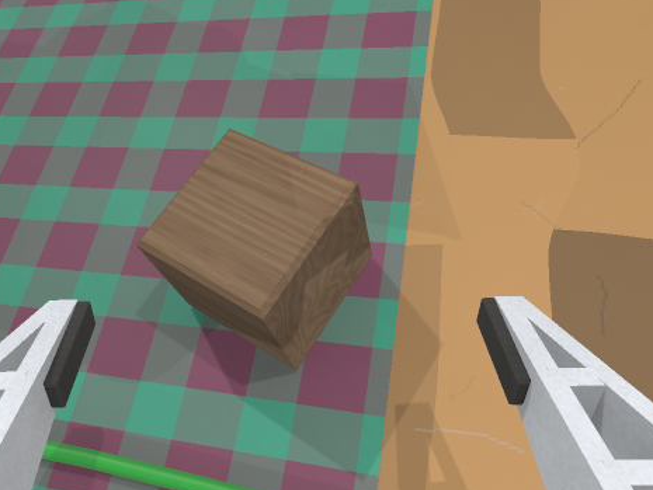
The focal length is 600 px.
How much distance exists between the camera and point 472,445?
0.485ft

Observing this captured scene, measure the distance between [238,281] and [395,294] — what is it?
0.175 feet

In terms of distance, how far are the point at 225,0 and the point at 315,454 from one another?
0.182 metres

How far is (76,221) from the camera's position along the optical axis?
200mm

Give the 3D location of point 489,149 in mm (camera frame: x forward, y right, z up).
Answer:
(188, 50, 29)

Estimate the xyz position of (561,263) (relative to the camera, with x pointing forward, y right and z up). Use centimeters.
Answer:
(16.7, 6.3, -0.5)

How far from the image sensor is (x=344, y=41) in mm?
220

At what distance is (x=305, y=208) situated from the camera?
0.459 ft

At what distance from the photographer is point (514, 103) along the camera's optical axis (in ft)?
0.640

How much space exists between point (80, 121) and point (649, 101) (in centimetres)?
19.4

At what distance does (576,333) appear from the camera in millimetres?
157

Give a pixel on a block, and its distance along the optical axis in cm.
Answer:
(263,243), 13.7 cm

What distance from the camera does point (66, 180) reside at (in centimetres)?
21.0

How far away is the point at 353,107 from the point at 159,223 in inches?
3.48

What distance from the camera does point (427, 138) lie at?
194mm
